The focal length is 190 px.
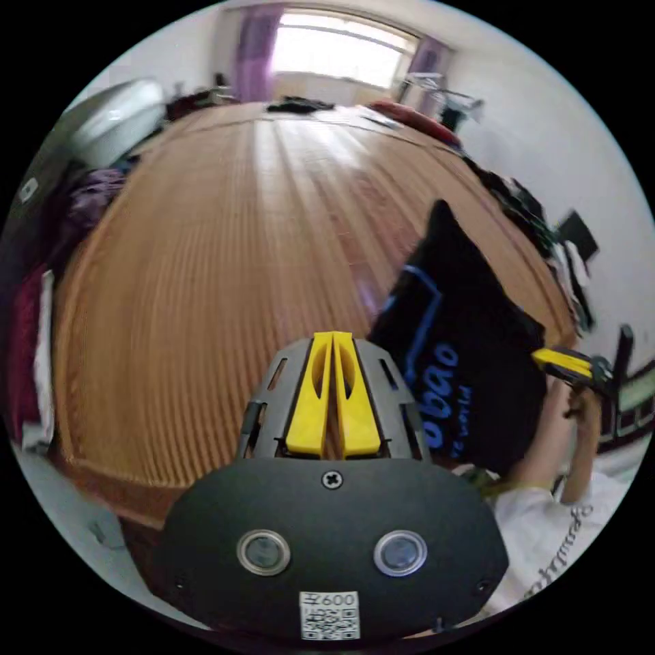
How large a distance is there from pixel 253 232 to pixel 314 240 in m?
0.10

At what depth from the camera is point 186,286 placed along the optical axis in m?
0.21

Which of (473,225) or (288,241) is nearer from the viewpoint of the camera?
(288,241)

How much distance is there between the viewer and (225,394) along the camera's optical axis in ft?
0.58

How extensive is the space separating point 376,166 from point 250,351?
612 millimetres

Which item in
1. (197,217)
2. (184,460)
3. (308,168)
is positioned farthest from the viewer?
(308,168)

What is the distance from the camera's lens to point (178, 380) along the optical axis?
167 mm

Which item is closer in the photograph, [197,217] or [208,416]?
[208,416]

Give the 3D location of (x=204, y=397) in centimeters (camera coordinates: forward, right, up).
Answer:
(17.0, -13.4, -6.6)

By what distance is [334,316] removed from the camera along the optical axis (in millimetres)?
237

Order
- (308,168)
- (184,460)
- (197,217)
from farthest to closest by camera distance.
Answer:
1. (308,168)
2. (197,217)
3. (184,460)

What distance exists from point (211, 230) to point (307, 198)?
0.19 m

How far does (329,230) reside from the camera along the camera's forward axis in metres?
0.29

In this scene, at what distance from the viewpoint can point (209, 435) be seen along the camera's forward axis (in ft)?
0.52

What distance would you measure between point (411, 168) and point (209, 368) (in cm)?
82.6

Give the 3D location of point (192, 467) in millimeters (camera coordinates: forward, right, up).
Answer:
(138, -144, -136)

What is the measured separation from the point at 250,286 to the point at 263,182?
0.27 metres

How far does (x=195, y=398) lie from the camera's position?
6.54 inches

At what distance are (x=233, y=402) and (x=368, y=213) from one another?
384 millimetres

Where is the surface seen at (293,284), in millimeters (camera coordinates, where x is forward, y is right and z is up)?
(240, -50, 64)

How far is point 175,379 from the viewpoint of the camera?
0.548 ft

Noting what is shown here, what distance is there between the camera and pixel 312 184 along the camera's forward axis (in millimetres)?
336

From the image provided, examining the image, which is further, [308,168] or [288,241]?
[308,168]
